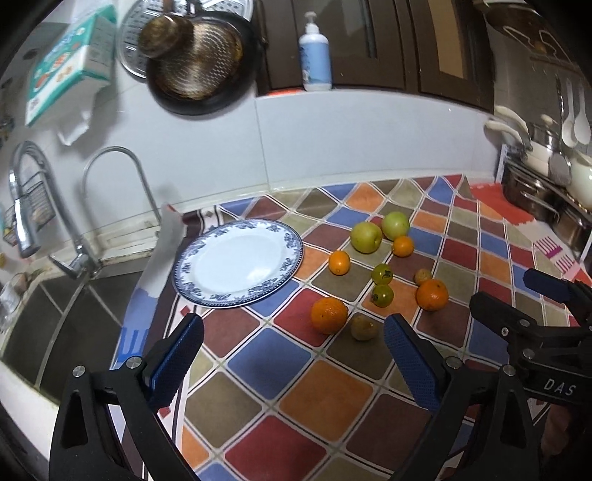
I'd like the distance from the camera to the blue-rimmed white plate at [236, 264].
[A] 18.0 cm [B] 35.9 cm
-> [B]
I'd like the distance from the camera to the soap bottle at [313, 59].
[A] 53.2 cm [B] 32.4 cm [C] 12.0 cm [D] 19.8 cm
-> [B]
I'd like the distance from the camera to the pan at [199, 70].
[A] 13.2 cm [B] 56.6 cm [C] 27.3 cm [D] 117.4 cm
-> [C]
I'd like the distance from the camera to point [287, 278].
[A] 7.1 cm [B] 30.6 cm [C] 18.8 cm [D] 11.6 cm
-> [B]
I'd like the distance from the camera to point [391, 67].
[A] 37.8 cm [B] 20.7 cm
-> [A]
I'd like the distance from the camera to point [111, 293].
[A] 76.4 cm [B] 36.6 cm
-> [B]
